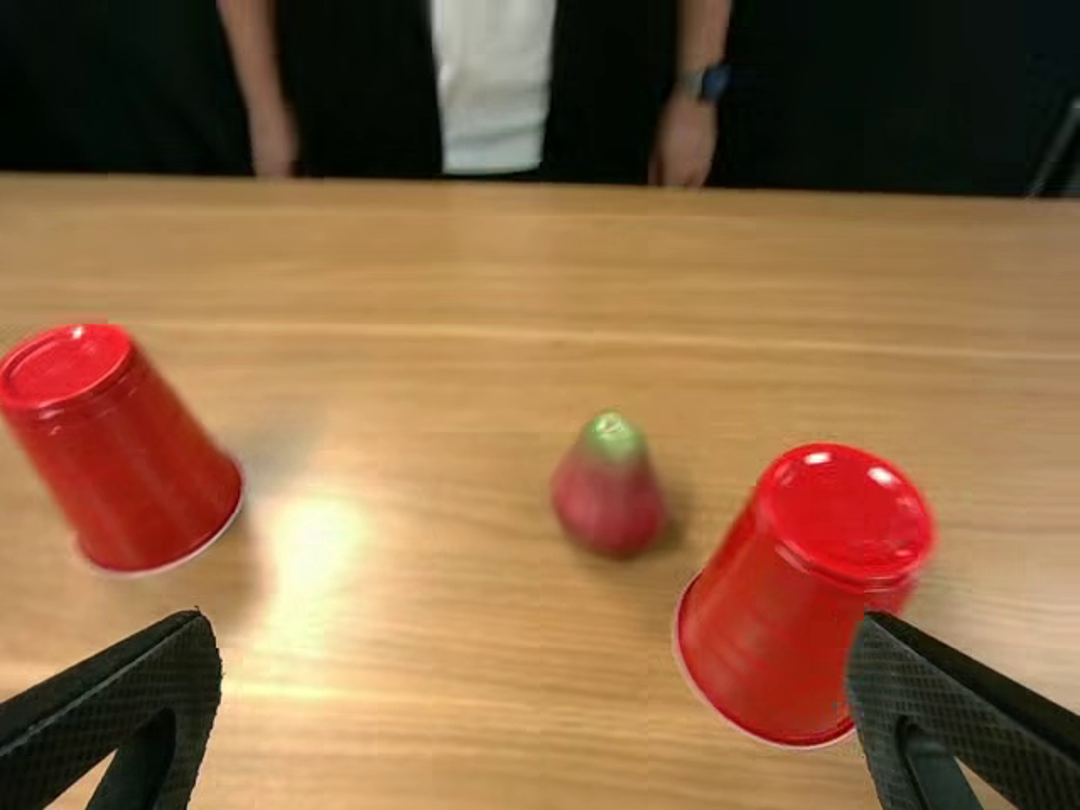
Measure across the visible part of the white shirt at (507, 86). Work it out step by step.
True size ~ 11.0 cm
Endpoints: (439, 86), (547, 86)
Apparent size = 547 - 439 = 108 px
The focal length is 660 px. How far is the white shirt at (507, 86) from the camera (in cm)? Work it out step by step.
Distance = focal length * true size / apparent size = 660 * 11.0 / 108 = 67.2 cm
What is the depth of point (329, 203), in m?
0.64
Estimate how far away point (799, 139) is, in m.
0.92
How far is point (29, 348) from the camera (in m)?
0.32
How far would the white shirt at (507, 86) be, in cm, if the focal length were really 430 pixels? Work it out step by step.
Distance = focal length * true size / apparent size = 430 * 11.0 / 108 = 43.8 cm
